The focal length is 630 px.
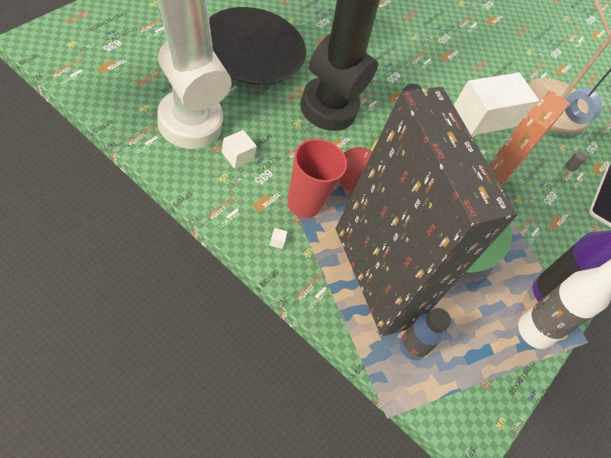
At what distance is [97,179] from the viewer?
1.787m

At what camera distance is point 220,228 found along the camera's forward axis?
0.939 meters

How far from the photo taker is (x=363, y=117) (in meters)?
1.122

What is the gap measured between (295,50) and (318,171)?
0.295m

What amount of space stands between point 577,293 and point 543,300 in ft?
0.256

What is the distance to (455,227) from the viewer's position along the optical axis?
0.677 m

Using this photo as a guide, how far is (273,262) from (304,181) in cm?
13.1

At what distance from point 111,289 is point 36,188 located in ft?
1.229

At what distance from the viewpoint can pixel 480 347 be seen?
36.42 inches

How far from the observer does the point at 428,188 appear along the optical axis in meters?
0.711

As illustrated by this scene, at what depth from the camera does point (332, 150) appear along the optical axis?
0.926 meters

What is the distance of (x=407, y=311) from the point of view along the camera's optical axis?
0.833 meters

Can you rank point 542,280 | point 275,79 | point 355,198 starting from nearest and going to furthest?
1. point 355,198
2. point 542,280
3. point 275,79

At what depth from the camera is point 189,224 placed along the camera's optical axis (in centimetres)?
93.7

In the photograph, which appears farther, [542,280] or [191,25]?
[542,280]

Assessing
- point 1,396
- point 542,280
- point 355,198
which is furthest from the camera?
point 1,396

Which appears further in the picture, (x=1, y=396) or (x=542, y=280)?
(x=1, y=396)

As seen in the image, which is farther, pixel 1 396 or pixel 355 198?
pixel 1 396

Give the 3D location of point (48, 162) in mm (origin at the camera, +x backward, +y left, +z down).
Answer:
(-1781, 727, -187)

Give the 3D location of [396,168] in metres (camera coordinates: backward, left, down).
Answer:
(-0.770, -0.112, -0.074)

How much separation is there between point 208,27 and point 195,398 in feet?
3.181

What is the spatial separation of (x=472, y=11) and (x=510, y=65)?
0.161 meters

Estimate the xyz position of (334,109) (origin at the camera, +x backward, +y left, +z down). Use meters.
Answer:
(-1.068, -0.050, -0.203)
